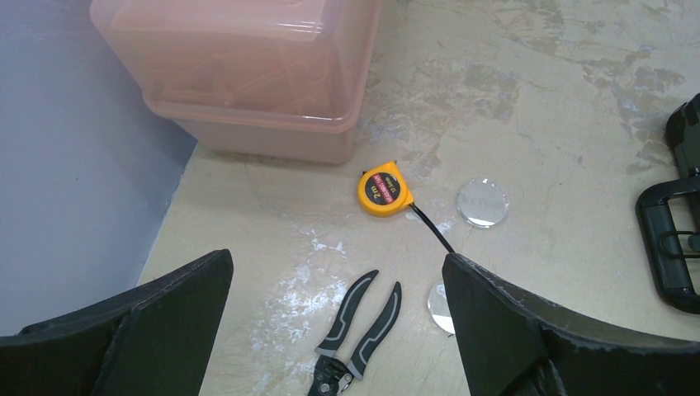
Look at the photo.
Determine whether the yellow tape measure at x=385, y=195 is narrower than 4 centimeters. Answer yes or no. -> No
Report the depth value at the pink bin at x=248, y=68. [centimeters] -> 28.7 centimeters
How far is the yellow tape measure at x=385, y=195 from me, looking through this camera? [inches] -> 16.0 inches
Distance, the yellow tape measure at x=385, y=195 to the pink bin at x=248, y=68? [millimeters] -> 198 millimeters
